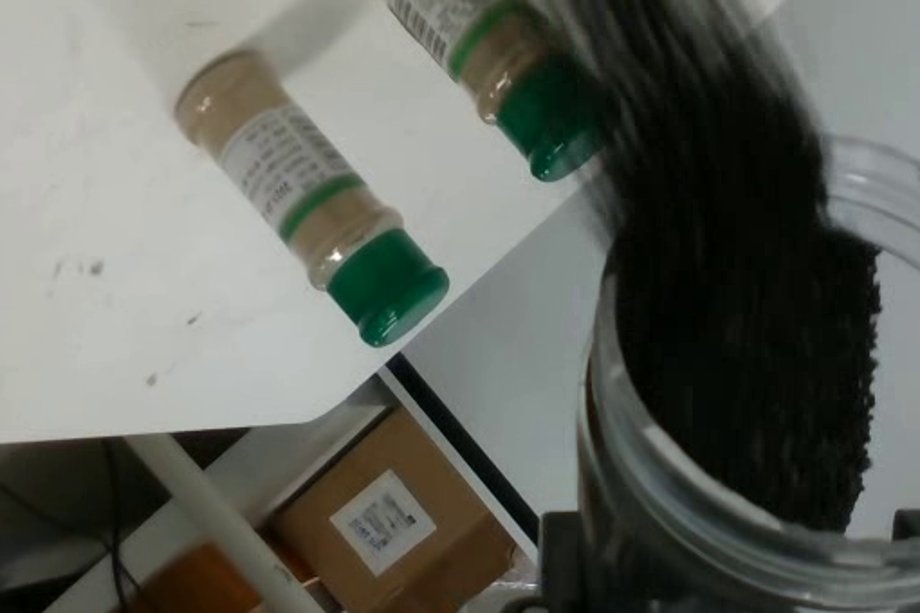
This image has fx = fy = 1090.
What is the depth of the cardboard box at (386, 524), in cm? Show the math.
True span ~ 22.5 cm
Edge pixels: (336, 465), (457, 608)
Apparent span = sqrt((457 - 336)**2 + (608 - 465)**2) = 187 px
Distance from the camera = focal length * true span / apparent span = 1090 * 22.5 / 187 = 131.1 cm
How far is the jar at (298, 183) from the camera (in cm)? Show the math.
True span ~ 10.4 cm
Edge pixels: (202, 73), (417, 320)
Apparent span = sqrt((417 - 202)**2 + (320 - 73)**2) = 327 px
Distance from the camera = focal length * true span / apparent span = 1090 * 10.4 / 327 = 34.7 cm
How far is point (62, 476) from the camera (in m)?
1.238
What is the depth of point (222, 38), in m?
0.348
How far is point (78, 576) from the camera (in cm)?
131.9
